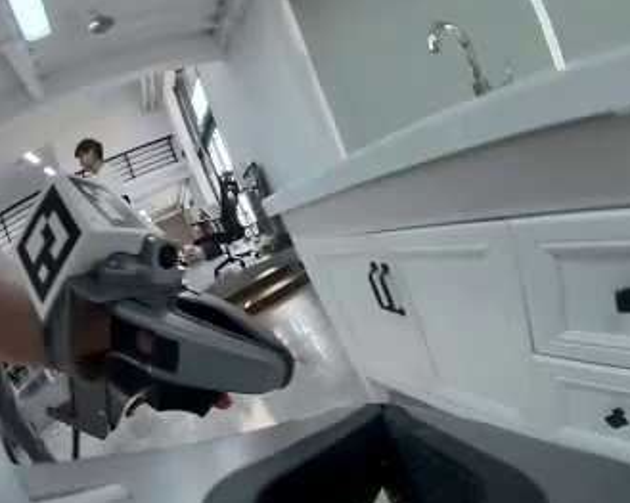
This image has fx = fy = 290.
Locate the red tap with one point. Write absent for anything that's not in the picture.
absent
